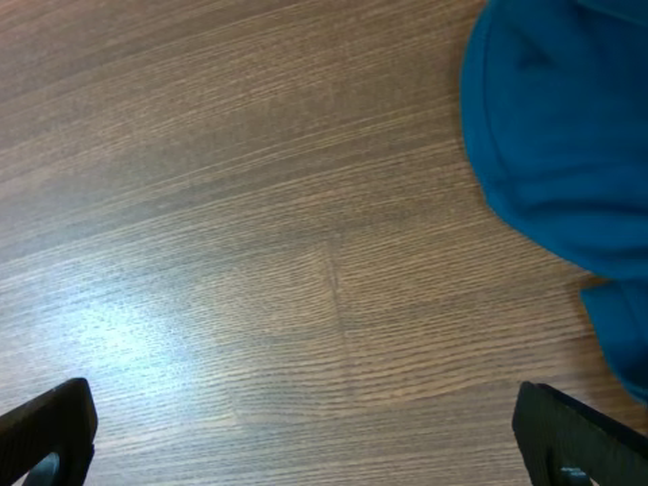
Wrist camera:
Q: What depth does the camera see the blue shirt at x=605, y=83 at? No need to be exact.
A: 23 cm
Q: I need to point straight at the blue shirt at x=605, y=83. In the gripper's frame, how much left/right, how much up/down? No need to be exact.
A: 15 cm to the right and 5 cm up
